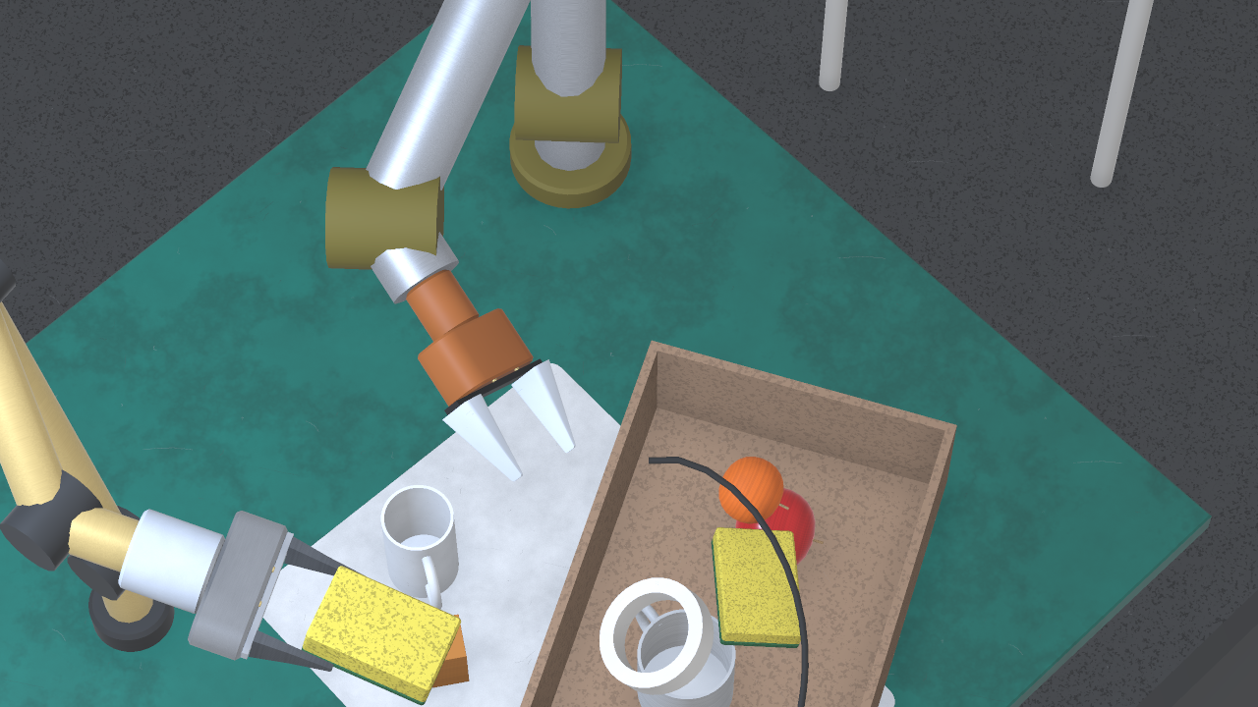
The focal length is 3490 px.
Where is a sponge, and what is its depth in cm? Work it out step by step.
Position in the image: (754, 588)
Edge pixels: (715, 591), (788, 584)
Span in the image = √((788 − 715)² + (591 − 584)²) = 73 px
True span ≈ 7.0 cm
Depth = focal length × true span / span in the image = 3490 × 7.0 / 73 = 334.7 cm
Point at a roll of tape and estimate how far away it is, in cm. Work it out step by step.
Position in the image: (625, 616)
Edge pixels: (625, 683), (688, 589)
Span in the image = √((688 − 625)² + (683 − 589)²) = 113 px
True span ≈ 10.2 cm
Depth = focal length × true span / span in the image = 3490 × 10.2 / 113 = 315.0 cm
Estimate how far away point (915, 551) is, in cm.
320.2
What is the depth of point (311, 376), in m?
3.426
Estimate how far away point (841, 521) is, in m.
3.346
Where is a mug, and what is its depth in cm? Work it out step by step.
Position in the image: (420, 542)
Edge pixels: (385, 551), (456, 544)
Span in the image = √((456 − 385)² + (551 − 544)²) = 71 px
True span ≈ 6.7 cm
Depth = focal length × true span / span in the image = 3490 × 6.7 / 71 = 329.3 cm
